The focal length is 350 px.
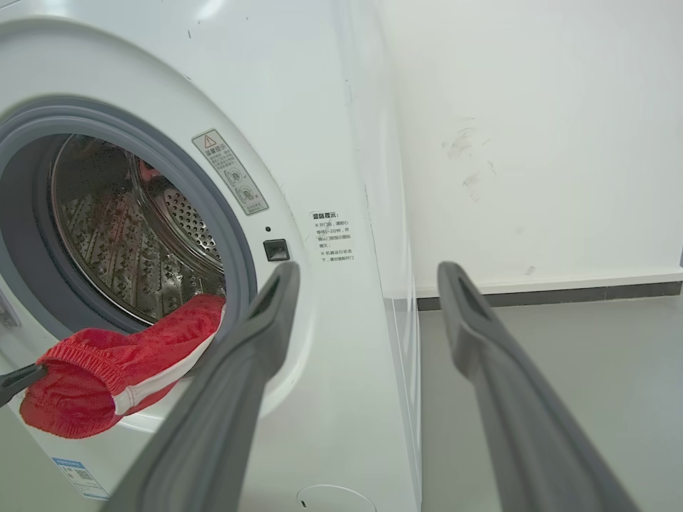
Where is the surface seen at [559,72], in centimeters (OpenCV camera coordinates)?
(47.0, -39.8, 71.7)

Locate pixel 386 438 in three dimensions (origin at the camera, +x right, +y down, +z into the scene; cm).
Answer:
(5.3, 21.6, 41.5)

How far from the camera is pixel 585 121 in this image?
2.434ft

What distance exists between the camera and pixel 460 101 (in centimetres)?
78.7

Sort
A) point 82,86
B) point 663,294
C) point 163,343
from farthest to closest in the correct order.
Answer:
point 663,294, point 163,343, point 82,86

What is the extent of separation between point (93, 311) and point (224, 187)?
348 mm

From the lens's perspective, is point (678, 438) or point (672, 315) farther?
point (672, 315)

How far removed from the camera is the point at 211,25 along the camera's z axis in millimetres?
256

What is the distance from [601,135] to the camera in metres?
0.746

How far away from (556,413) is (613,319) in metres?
0.999

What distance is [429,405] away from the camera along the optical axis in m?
0.730

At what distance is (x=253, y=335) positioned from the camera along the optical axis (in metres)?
0.083

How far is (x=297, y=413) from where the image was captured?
1.387 feet

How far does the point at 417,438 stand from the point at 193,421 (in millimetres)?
597

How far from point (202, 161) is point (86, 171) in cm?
47.7

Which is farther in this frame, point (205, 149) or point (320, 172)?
point (205, 149)

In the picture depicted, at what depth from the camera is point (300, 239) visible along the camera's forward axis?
31.8 cm

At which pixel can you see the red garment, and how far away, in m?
(115, 369), 0.308 m
